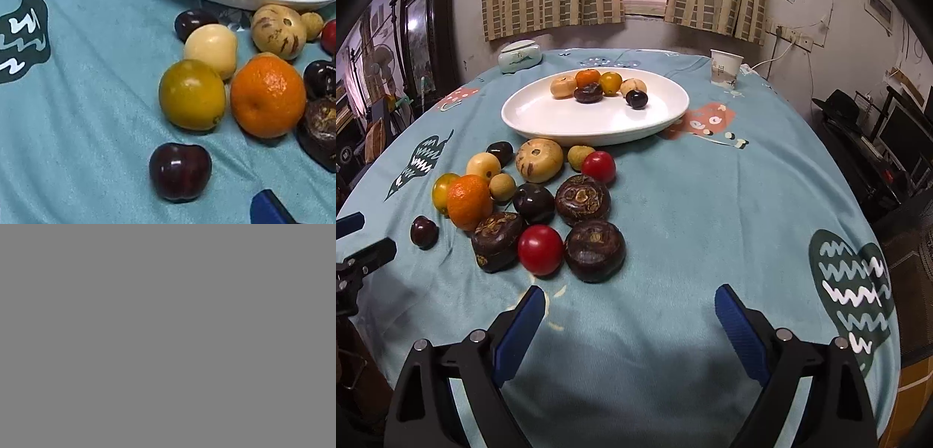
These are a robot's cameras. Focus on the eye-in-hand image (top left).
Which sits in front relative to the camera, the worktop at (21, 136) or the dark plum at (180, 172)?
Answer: Pretty sure it's the dark plum.
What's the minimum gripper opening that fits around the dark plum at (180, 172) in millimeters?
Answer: Looks like 31 millimetres.
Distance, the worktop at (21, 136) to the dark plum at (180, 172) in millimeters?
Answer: It's about 97 millimetres.
